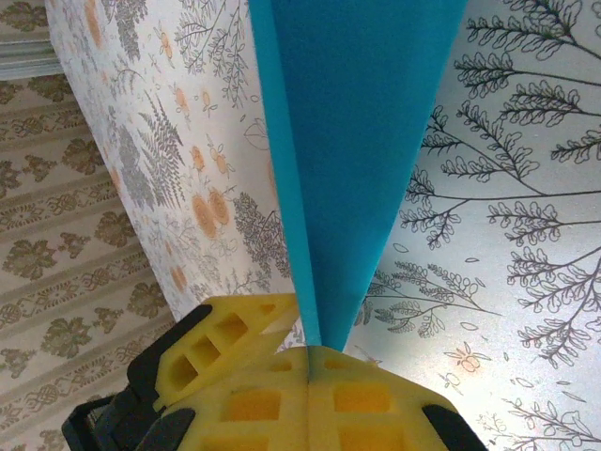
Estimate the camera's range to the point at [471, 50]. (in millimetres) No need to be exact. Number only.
96

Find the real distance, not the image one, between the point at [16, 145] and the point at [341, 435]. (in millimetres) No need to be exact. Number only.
748

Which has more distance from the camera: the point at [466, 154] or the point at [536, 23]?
point at [466, 154]

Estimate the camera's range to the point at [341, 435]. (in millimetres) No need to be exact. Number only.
56

